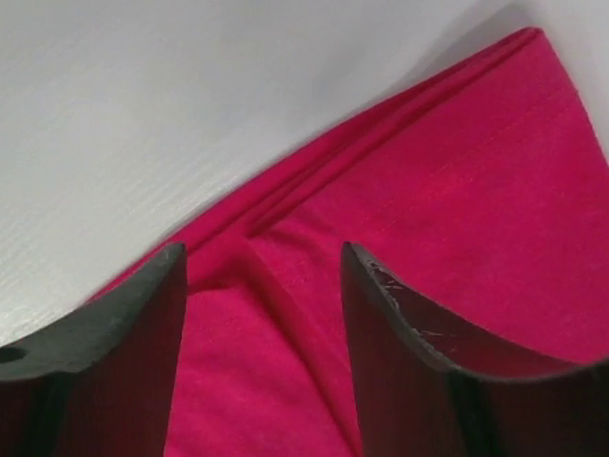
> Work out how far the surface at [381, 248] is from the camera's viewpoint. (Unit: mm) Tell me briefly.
It's 193 millimeters away.
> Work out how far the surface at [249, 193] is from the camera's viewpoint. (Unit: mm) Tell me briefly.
It's 186 millimeters away.
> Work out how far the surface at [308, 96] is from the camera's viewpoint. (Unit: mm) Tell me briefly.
It's 173 millimeters away.
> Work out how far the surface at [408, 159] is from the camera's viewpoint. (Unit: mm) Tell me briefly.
It's 183 millimeters away.
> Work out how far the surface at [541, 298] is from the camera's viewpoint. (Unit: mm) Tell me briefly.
It's 196 millimeters away.
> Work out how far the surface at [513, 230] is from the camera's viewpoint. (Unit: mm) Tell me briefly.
It's 188 millimeters away.
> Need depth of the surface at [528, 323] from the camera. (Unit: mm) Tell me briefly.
I'd estimate 200 millimeters.
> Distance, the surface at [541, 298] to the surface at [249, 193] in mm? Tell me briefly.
approx 111 millimeters
